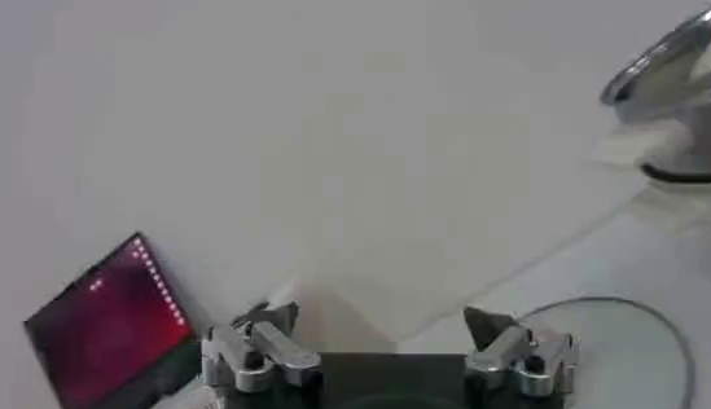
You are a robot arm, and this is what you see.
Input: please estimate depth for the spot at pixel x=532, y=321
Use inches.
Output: About 22.1 inches from the camera.
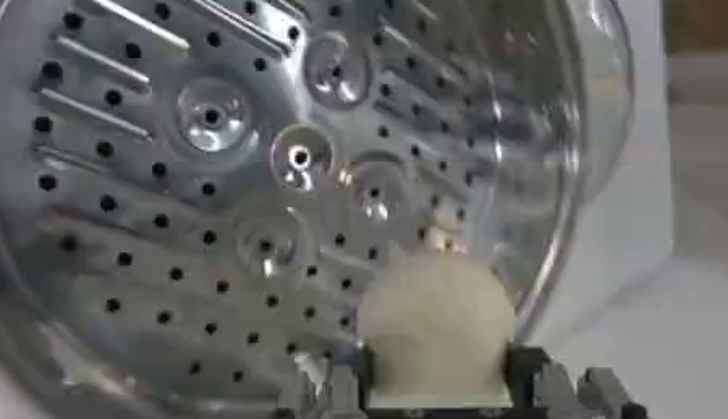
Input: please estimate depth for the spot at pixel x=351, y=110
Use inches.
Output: About 12.0 inches from the camera.
